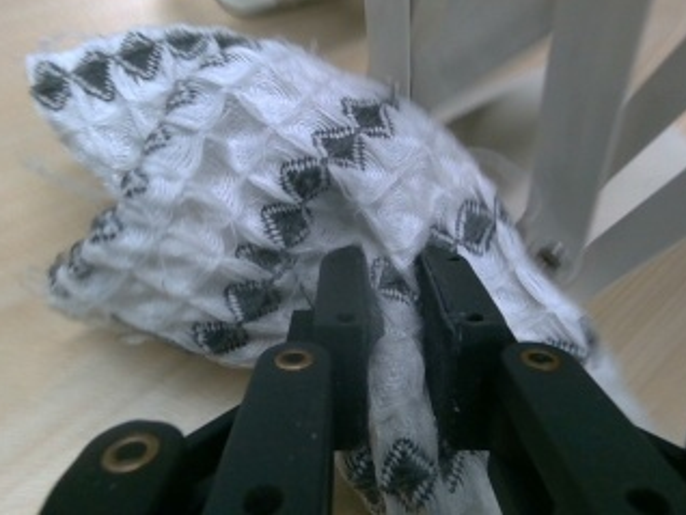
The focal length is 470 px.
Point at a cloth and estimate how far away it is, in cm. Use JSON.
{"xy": [266, 162], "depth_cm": 8.6}
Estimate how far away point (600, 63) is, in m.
0.07
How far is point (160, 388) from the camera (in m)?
0.12
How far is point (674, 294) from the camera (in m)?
0.16
